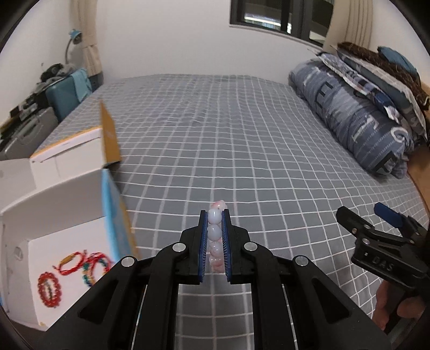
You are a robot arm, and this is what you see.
[INFO] viewer distance to the surface at (77, 184) (cm): 21
[INFO] viewer distance to the checked bed seen at (241, 134) (cm): 56
[INFO] the surface at (260, 82) camera distance (cm): 92
[INFO] viewer distance to the surface at (204, 305) (cm): 20
[INFO] camera range to the surface at (171, 53) (cm): 86
[INFO] the surface at (319, 264) distance from lens (cm): 24
[INFO] range offset the surface at (265, 48) behind the surface at (126, 177) (cm): 44
